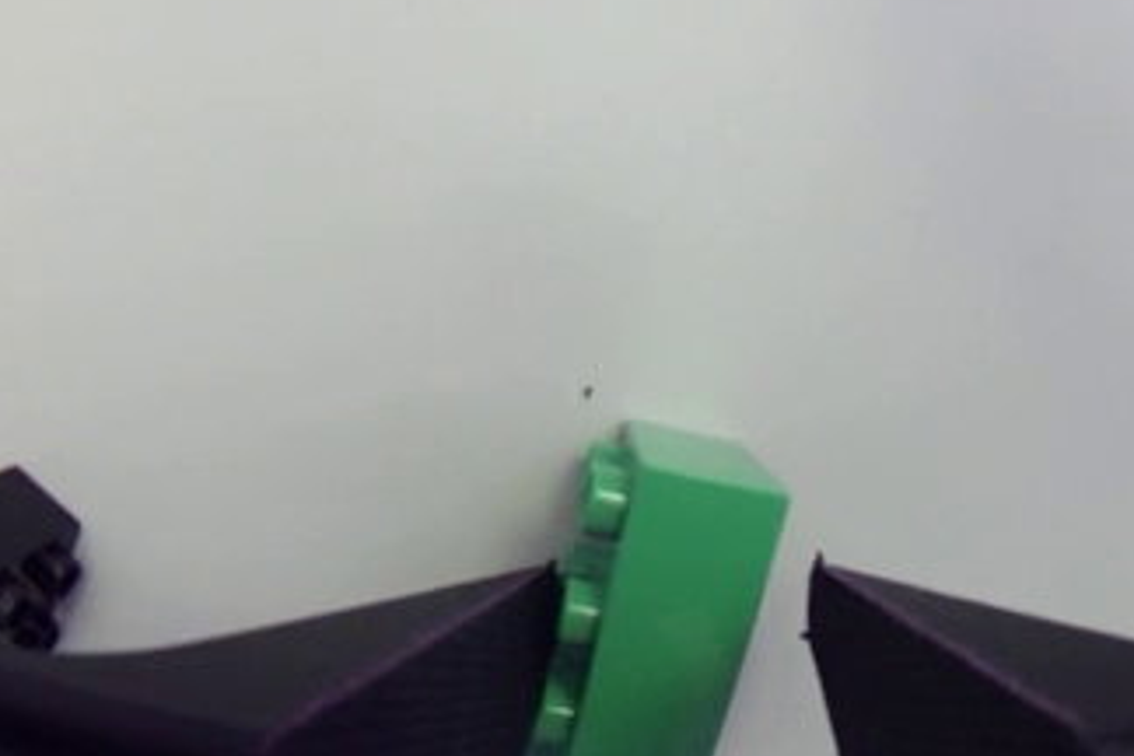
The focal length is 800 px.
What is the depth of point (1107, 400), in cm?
13.3
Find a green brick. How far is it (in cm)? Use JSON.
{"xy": [649, 684], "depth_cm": 8.2}
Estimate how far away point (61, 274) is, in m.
0.107
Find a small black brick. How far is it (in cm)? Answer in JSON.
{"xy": [8, 554], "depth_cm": 9.0}
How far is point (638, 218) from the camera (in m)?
0.119
